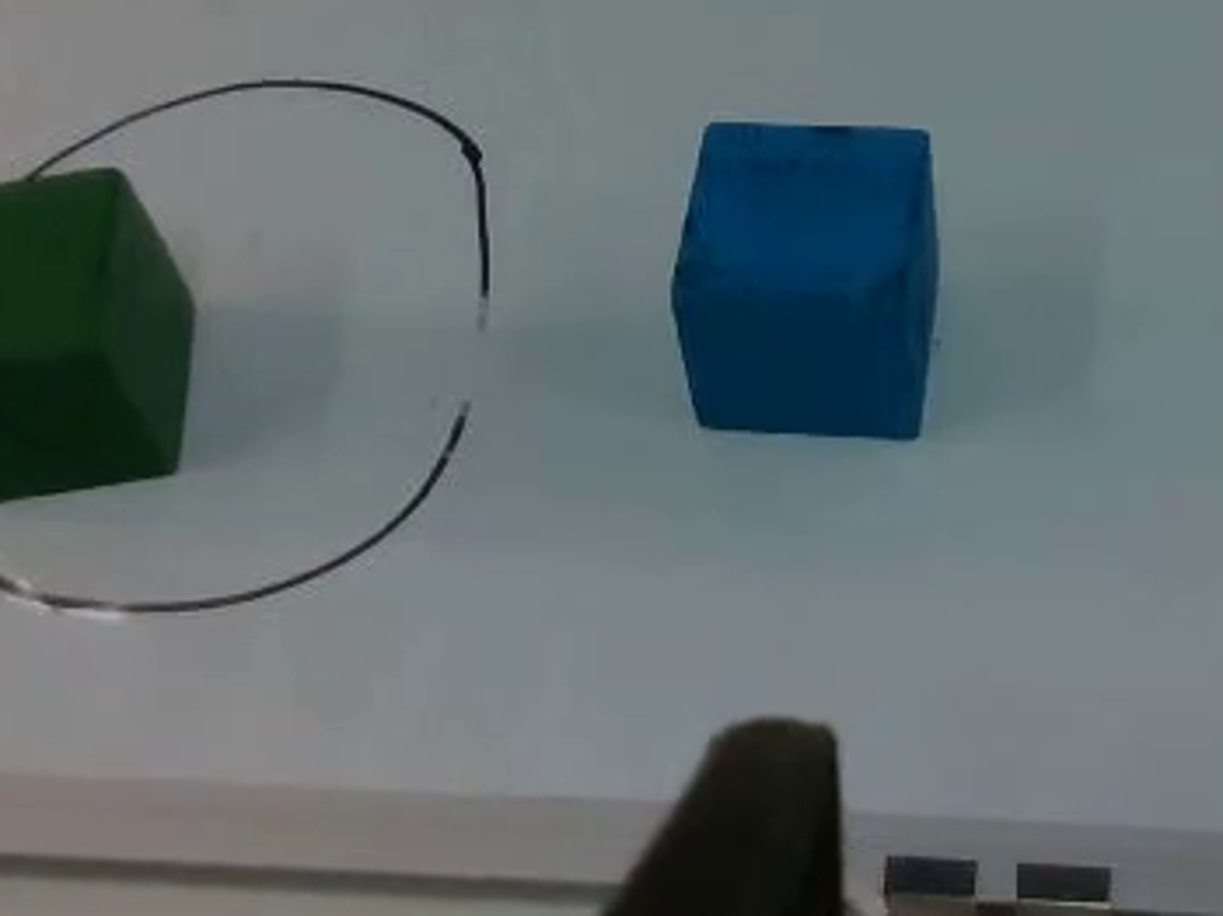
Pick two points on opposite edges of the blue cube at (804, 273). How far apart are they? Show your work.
Real span: about 6.7 cm
Endpoints: (797, 430), (812, 126)
Span in pixels = sqrt((812 - 797)^2 + (430 - 126)^2) = 304 px
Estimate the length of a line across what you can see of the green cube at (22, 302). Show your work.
Real span: about 6.7 cm
Endpoints: (6, 186), (50, 490)
Span in pixels = sqrt((50 - 6)^2 + (490 - 186)^2) = 307 px
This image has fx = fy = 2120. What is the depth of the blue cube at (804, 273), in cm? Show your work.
Distance = focal length * real span / span in pixels = 2120 * 6.7 / 304 = 46.7 cm
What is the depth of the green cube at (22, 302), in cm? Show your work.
Distance = focal length * real span / span in pixels = 2120 * 6.7 / 307 = 46.3 cm
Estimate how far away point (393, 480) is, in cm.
47.4
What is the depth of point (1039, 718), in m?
0.42
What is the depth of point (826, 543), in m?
0.46
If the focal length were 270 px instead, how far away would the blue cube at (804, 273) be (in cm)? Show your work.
Distance = focal length * real span / span in pixels = 270 * 6.7 / 304 = 6.0 cm
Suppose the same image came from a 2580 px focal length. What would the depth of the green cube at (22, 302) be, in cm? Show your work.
Distance = focal length * real span / span in pixels = 2580 * 6.7 / 307 = 56.3 cm
